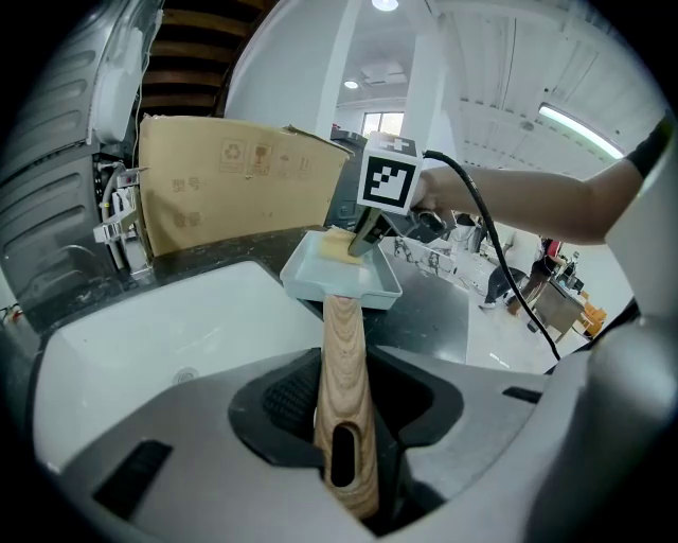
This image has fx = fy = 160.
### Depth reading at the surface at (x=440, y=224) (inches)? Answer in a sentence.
From the look of it, the surface at (x=440, y=224) is 8.5 inches from the camera.

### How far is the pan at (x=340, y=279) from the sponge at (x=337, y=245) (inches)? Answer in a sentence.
Between the pan at (x=340, y=279) and the sponge at (x=337, y=245), the distance is 2.7 inches.

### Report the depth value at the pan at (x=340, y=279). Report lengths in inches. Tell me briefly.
The depth of the pan at (x=340, y=279) is 10.9 inches.

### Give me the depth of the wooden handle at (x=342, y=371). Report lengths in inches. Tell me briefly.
The depth of the wooden handle at (x=342, y=371) is 3.7 inches.

